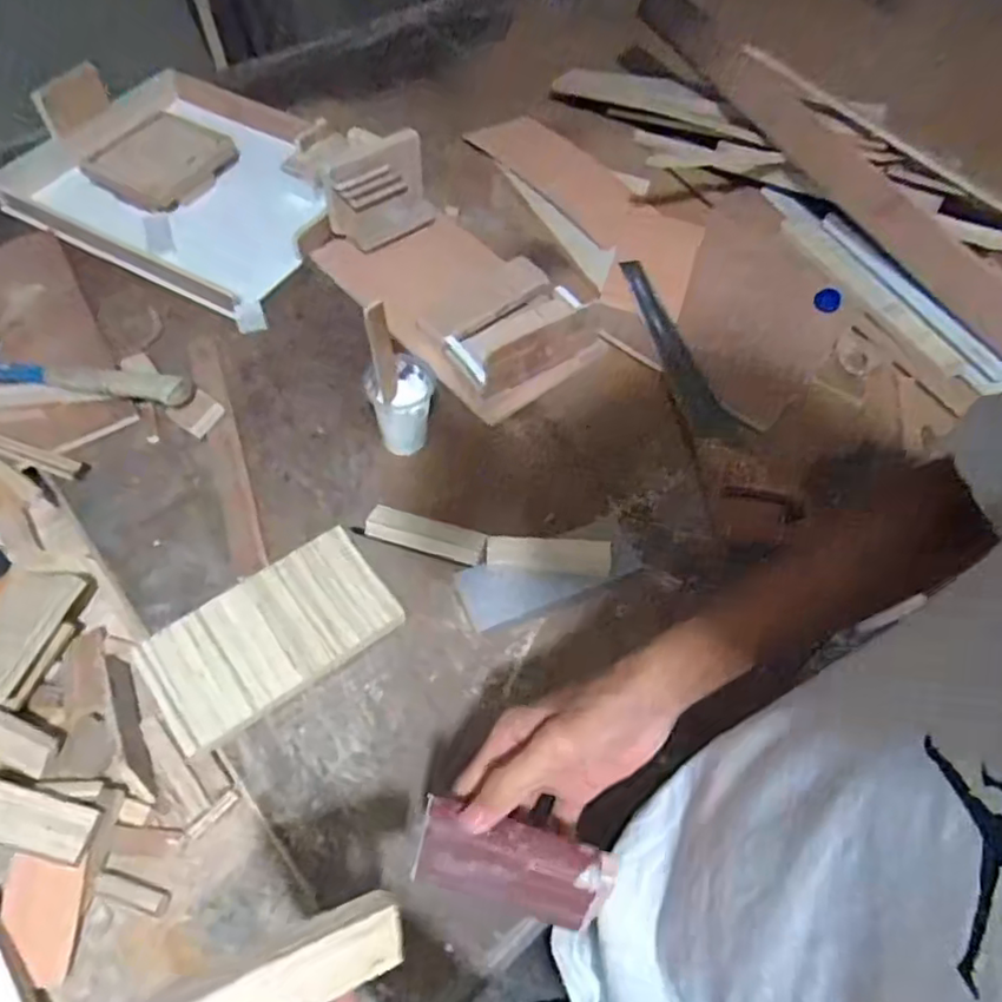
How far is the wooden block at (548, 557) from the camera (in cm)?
67.7
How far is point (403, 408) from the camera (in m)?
0.723
